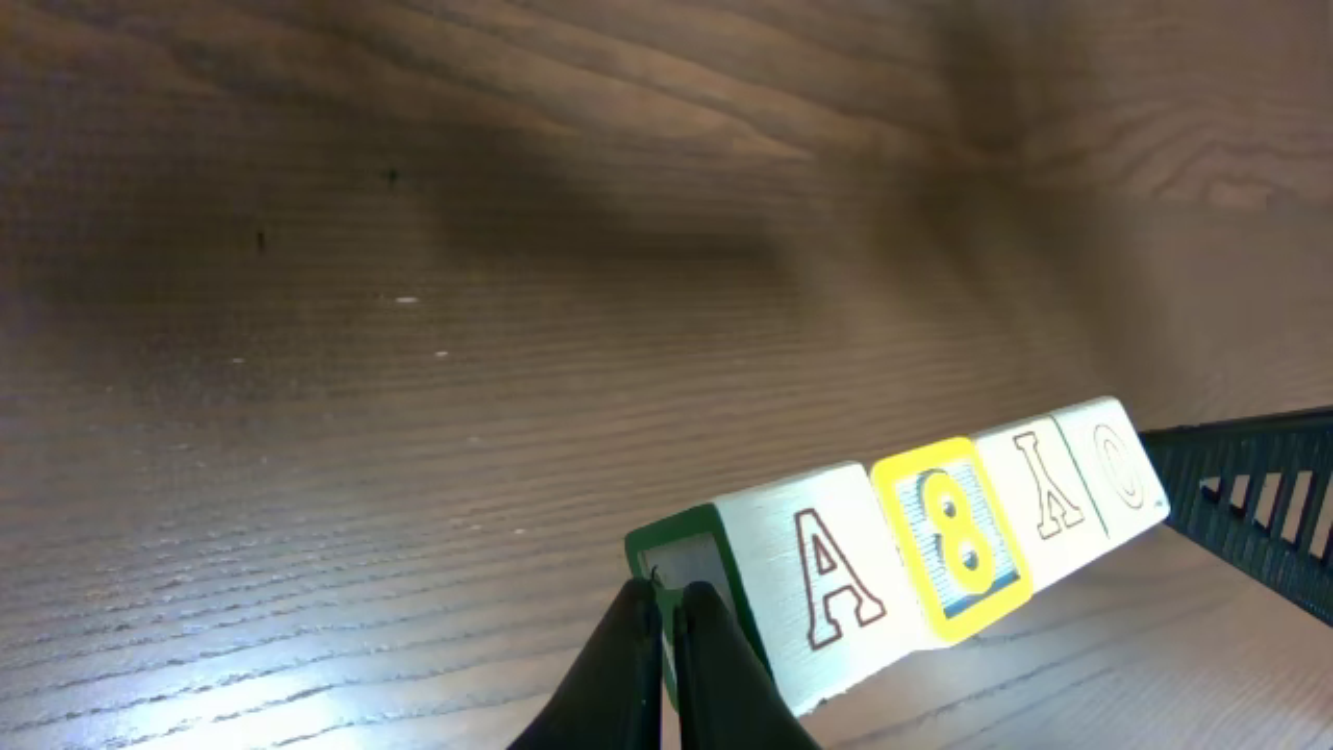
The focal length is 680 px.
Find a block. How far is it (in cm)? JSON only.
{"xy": [788, 542], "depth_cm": 9.2}
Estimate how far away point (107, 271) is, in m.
0.157
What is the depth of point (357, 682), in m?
0.183
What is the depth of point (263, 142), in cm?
17.3
